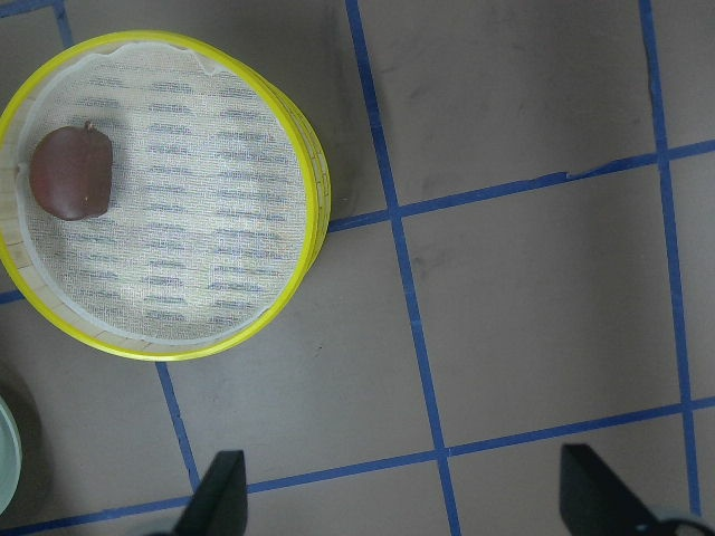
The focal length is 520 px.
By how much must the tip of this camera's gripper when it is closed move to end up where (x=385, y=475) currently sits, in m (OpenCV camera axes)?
(0.010, 0.147, 0.347)

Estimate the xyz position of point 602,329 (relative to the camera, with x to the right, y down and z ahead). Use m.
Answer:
(0.220, 0.060, 0.476)

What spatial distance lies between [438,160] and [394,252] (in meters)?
0.090

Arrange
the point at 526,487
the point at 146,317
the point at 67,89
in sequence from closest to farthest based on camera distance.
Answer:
the point at 67,89
the point at 146,317
the point at 526,487

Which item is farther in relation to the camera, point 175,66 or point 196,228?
point 196,228

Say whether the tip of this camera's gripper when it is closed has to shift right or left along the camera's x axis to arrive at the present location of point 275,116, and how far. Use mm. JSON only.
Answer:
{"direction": "left", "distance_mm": 72}

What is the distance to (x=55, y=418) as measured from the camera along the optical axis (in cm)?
49.9

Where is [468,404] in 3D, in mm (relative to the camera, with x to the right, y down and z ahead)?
(99, 134, 491)

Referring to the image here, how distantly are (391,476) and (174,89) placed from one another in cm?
39.4

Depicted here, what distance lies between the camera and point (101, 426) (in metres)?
0.500

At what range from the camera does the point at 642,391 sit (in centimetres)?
48.7

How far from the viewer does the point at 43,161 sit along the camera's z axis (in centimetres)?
34.1

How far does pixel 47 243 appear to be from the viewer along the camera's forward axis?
14.74 inches

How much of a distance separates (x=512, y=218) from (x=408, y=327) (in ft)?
0.446

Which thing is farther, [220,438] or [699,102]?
[220,438]

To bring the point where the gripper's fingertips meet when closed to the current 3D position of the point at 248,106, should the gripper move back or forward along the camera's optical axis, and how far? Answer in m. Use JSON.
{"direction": "forward", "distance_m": 0.196}

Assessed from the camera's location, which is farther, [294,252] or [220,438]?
[220,438]

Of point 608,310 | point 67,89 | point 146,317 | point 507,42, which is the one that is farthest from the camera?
point 608,310

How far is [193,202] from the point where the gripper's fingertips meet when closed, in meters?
0.275

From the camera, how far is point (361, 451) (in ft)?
1.647

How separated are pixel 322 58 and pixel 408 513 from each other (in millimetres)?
436

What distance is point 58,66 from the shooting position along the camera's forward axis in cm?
32.6

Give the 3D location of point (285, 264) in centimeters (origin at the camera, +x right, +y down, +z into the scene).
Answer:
(-5.7, 0.0, 37.6)

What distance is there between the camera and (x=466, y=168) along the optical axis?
1.476 feet

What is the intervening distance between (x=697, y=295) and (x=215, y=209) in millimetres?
428

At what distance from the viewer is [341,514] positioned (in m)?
0.515

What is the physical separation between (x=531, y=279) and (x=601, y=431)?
0.551 ft
